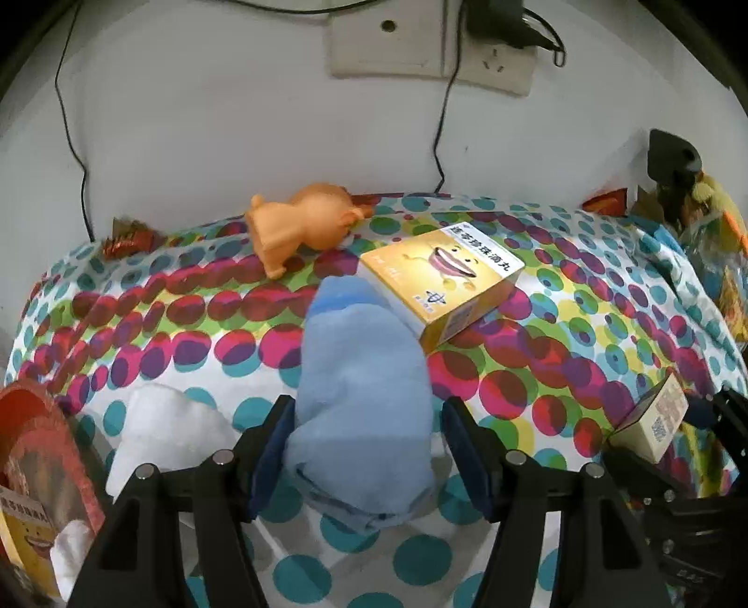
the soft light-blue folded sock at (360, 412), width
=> 4.9cm
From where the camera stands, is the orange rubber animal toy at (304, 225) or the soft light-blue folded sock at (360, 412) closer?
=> the soft light-blue folded sock
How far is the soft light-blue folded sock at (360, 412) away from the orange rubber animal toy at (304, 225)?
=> 12.2cm
